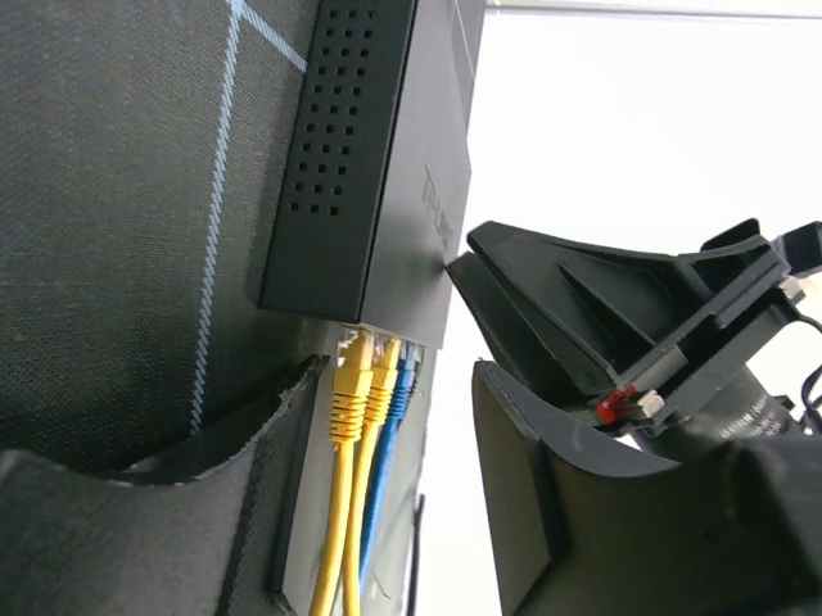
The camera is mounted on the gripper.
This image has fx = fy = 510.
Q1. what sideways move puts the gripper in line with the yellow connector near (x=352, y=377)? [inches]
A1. Centering the tool tip on the yellow connector near (x=352, y=377) calls for a sideways translation of 0.6 in to the left.

